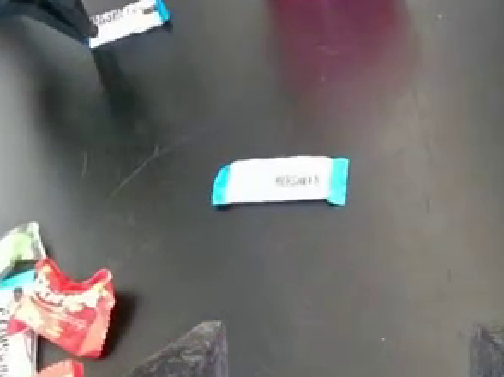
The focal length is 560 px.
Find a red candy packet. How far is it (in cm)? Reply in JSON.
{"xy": [66, 305], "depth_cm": 36.4}
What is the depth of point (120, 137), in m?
0.446
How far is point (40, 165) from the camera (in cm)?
45.4
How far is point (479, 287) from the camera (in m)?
0.331
